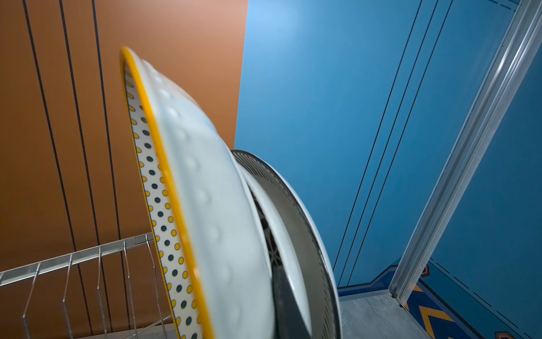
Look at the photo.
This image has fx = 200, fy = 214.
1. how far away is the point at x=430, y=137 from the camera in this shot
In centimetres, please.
about 51.0cm
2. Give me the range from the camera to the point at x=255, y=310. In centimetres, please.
about 6.2cm
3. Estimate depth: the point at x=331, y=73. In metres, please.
about 0.374m
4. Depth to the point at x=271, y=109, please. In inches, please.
about 14.3in
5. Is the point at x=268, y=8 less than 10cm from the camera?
no
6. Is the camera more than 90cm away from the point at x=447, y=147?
no
